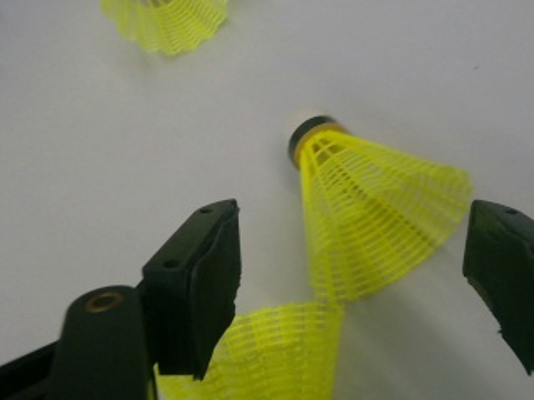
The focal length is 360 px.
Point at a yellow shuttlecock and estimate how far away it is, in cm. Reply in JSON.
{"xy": [167, 25], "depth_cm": 20.9}
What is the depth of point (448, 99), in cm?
18.2
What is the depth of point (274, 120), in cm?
18.8
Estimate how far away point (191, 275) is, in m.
0.07
